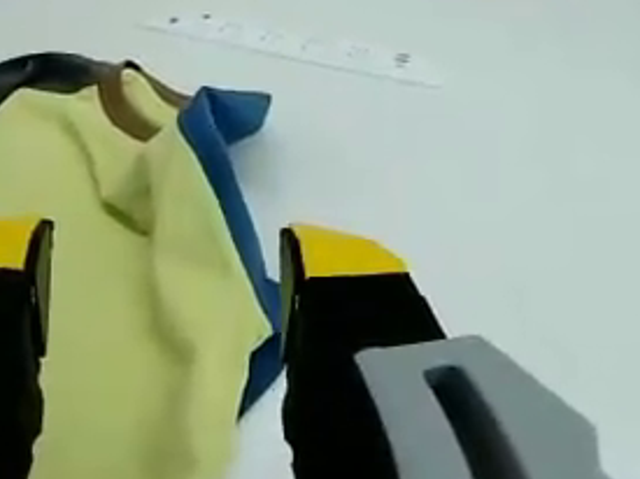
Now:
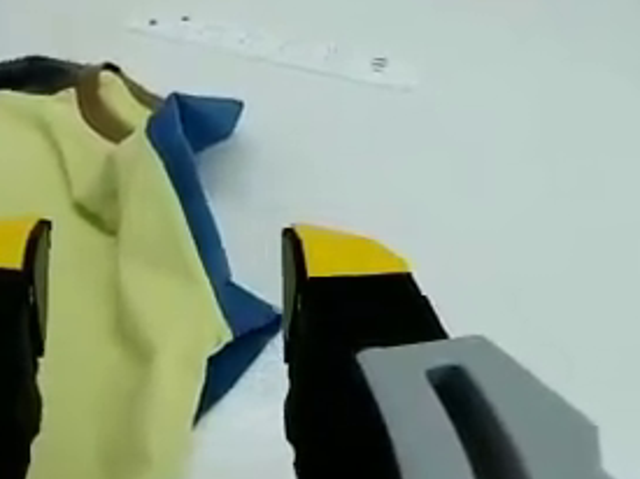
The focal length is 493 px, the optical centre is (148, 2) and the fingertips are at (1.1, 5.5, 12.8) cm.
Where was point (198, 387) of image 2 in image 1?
[241, 384]
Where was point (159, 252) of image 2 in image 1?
[196, 248]
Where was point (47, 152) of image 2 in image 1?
[73, 150]
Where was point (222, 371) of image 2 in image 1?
[263, 367]
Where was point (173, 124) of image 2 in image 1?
[204, 117]
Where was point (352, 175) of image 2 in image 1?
[379, 170]
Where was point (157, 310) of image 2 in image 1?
[196, 307]
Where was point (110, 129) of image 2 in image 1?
[136, 127]
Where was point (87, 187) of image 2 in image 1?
[115, 185]
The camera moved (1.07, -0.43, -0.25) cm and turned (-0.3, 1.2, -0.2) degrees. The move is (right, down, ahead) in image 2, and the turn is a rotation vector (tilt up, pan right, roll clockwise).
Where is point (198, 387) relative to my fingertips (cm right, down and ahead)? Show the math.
In image 1: (241, 384)
Lens distortion: too large to triangulate
Estimated depth ≈ 16.2 cm
Right of the camera ≈ 2.1 cm
Down from the camera ≈ 16.4 cm
From the fingertips = (right, down, depth) − fingertips = (2.1, 16.4, 16.2) − (1.1, 5.5, 12.8) = (1.0, 10.9, 3.4) cm
Would the fingertips close on that exact spot? no
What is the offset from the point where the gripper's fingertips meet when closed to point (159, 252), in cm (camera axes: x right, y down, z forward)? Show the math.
In image 1: (196, 248)
Lens distortion: too large to triangulate
Estimated depth ≈ 23.0 cm
Right of the camera ≈ 0.6 cm
Down from the camera ≈ 12.8 cm
From the fingertips = (right, down, depth) − fingertips = (0.6, 12.8, 23.0) − (1.1, 5.5, 12.8) = (-0.5, 7.3, 10.2) cm
Would the fingertips close on that exact spot? no
